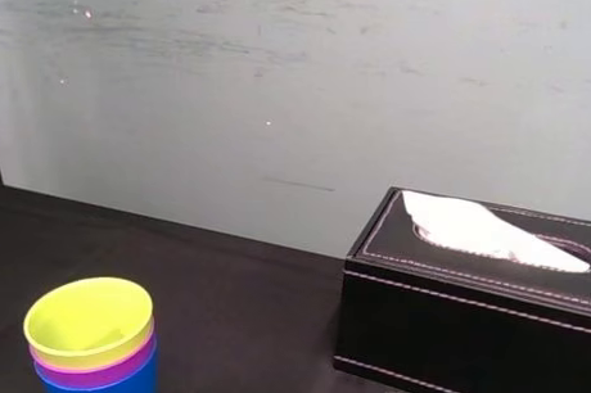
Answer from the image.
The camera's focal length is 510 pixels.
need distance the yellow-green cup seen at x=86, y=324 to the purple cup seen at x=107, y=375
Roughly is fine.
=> 2 inches
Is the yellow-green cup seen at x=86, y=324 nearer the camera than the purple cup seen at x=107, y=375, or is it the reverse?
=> The purple cup
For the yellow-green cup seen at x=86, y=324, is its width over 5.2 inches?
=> Nope
